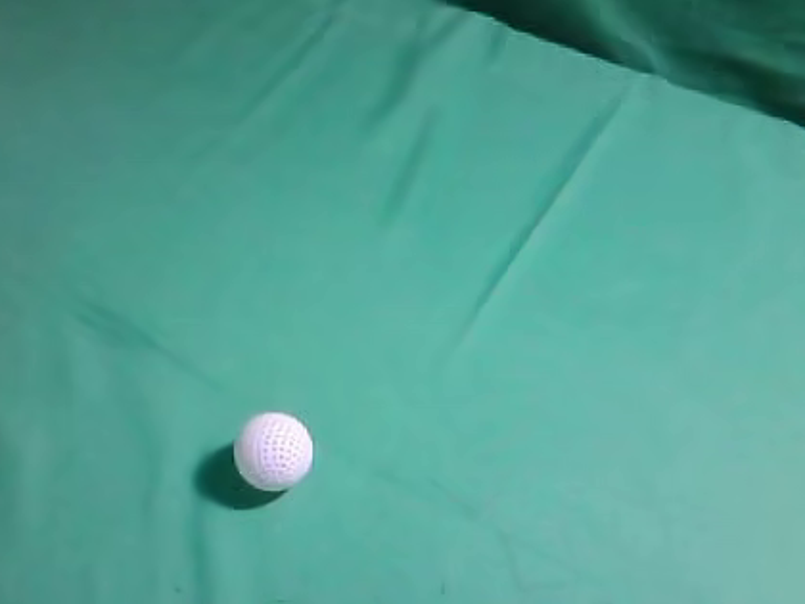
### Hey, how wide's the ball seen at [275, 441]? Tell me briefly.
Just about 3.9 cm.

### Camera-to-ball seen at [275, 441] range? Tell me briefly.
The ball seen at [275, 441] sits about 46.8 cm away.

